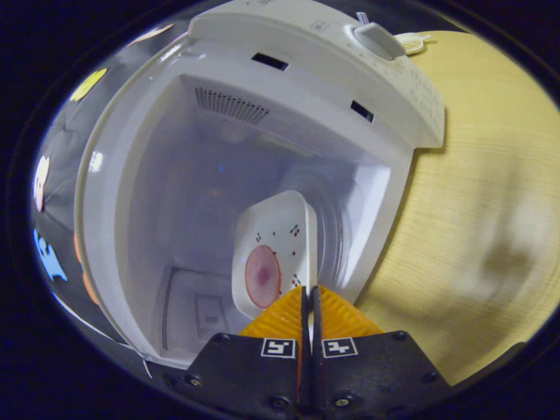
Question: What's the front-to-back distance from the point at (364, 123) to the point at (388, 219), relative to the camera, in inches? Roughly is fine. Leave out the unit.
Answer: 1

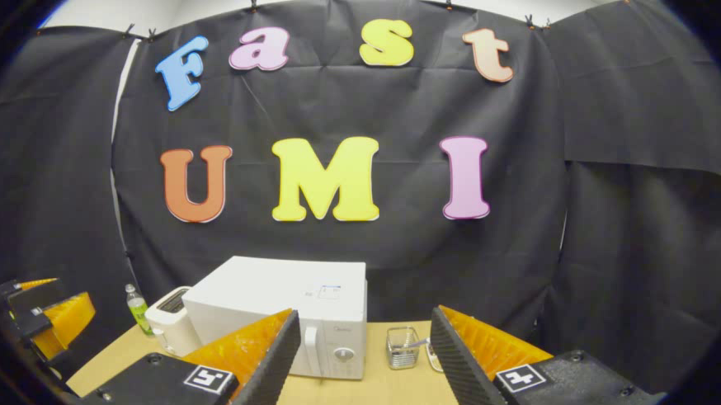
Question: What's the front-to-back distance from the point at (302, 317) to the point at (434, 125), relative to the camera, in inches? Roughly is fine. Leave out the unit.
Answer: 14

